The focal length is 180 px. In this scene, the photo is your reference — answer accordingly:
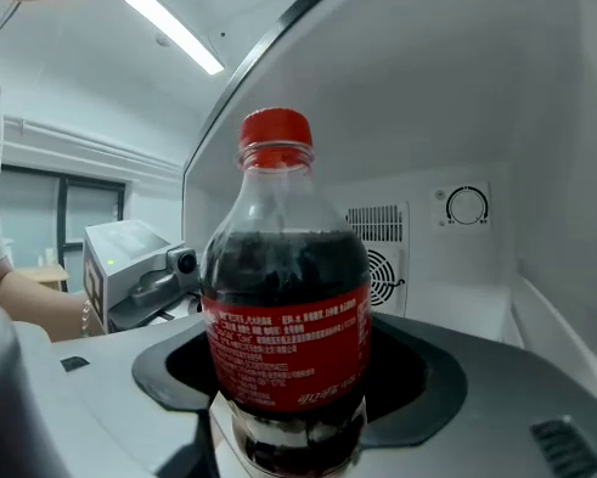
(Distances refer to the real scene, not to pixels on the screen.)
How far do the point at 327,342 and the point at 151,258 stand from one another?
0.147 meters

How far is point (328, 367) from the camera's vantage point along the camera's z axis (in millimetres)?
67

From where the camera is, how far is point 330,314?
0.066 meters

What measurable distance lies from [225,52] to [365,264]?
9.479 ft

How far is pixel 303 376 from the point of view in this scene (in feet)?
0.212

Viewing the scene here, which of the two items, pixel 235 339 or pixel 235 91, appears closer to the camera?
pixel 235 339

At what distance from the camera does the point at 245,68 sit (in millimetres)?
75

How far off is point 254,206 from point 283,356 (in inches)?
2.42

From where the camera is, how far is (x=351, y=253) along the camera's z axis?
3.07 inches

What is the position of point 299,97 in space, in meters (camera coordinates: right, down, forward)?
(0.001, -0.077, 0.084)

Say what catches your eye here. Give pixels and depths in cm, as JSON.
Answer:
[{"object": "bottle", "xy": [287, 322], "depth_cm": 6.2}]

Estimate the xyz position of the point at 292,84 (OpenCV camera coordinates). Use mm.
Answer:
(-3, -77, 73)

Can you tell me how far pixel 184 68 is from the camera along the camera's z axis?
1582 millimetres

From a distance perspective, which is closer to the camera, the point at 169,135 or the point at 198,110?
the point at 169,135

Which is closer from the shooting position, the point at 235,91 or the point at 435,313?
the point at 235,91

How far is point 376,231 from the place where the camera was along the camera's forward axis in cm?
24.3

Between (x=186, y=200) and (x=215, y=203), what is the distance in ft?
0.152

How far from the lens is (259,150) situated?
0.076 metres
